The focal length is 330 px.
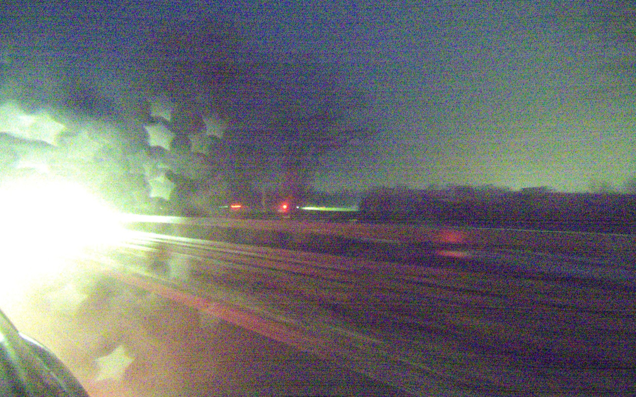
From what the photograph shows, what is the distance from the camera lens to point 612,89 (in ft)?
17.7

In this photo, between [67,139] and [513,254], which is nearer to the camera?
[513,254]

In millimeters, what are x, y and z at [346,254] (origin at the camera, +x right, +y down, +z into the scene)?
(1861, 3048, 18112)

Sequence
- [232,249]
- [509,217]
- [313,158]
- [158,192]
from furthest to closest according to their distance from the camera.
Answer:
[509,217] → [158,192] → [313,158] → [232,249]

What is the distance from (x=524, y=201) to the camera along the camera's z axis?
187 feet

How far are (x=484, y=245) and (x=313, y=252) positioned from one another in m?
15.1

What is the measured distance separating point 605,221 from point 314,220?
62968mm

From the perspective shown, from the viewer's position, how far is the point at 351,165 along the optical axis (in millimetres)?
17715

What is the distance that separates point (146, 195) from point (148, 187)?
0.82 meters

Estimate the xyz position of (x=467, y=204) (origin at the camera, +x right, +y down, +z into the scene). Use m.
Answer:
(37.08, 1.79, 79.52)

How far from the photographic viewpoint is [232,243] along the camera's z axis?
20.3 meters

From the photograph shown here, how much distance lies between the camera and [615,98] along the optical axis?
5445 mm

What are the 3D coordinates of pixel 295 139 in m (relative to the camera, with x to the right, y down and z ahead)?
(-1.14, -3.64, 21.25)

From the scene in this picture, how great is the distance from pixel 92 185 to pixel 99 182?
0.49m

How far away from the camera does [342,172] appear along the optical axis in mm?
18084

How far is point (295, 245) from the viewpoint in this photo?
845 inches

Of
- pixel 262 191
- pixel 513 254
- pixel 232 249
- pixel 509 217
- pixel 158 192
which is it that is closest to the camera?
pixel 513 254

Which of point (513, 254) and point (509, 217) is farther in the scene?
point (509, 217)

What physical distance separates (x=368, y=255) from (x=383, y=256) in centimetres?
75

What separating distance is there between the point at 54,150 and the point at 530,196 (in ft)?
218

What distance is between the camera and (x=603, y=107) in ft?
17.9

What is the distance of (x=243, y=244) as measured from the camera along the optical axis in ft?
64.7
